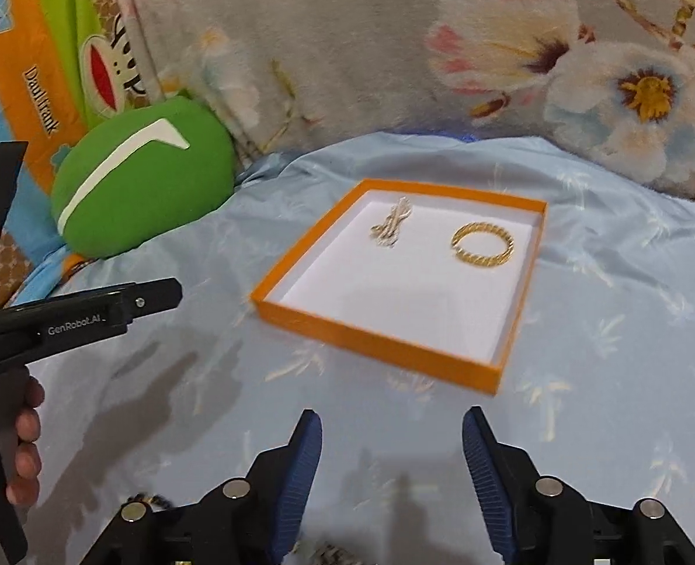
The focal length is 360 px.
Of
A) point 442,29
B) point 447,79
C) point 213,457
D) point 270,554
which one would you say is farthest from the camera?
point 447,79

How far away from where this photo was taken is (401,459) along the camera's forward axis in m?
0.189

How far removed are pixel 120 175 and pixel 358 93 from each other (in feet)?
1.269

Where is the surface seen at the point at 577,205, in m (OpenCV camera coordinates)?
(0.227, -0.085, 0.306)

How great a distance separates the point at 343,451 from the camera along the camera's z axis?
0.200 meters

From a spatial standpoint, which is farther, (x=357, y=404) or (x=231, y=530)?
(x=357, y=404)

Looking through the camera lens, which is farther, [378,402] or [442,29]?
[442,29]

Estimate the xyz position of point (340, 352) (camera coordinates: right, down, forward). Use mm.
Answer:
(-5, 51, 264)

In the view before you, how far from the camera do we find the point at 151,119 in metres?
0.529

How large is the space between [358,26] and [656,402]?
488 mm

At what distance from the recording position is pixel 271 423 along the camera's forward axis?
22.4 cm

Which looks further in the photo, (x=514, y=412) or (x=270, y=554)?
(x=514, y=412)

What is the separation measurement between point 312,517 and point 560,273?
0.282 metres

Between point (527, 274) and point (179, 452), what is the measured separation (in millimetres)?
289

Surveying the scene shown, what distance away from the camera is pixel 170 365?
0.284m

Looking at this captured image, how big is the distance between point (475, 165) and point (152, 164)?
18.74 inches

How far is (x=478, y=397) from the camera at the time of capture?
211 millimetres

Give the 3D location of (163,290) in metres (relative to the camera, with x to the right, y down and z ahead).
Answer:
(-0.110, 0.002, 0.196)

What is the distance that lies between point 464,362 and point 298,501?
14.7cm

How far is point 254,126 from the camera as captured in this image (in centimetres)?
55.3

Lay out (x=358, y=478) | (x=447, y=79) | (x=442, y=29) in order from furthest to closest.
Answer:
1. (x=447, y=79)
2. (x=442, y=29)
3. (x=358, y=478)

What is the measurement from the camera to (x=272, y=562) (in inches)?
2.21

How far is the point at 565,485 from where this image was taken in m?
0.064
